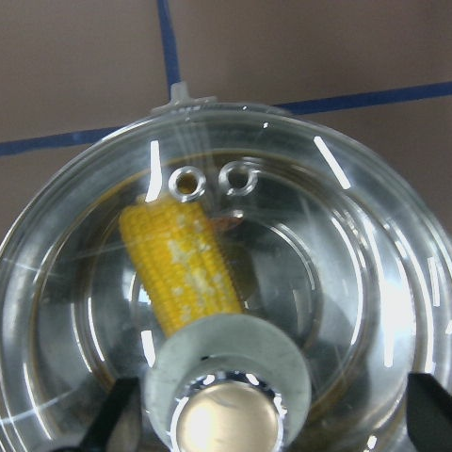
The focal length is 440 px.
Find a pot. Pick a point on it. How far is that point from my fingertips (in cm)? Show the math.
Where the fingertips would meet: pixel (271, 386), depth ≈ 16.0 cm
Pot: pixel (337, 278), depth ≈ 29.2 cm
Forward = object depth − fingertip depth = 29.2 − 16.0 = 13.2 cm
Right of the fingertips ≈ 5.3 cm
Down from the fingertips ≈ -2.3 cm
Distance = √(forward² + right² + down²) = √(13.2² + 5.3² + (-2.3)²) = 14.4 cm
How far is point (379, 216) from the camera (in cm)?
21.5
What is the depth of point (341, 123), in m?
0.33
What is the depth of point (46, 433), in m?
0.23
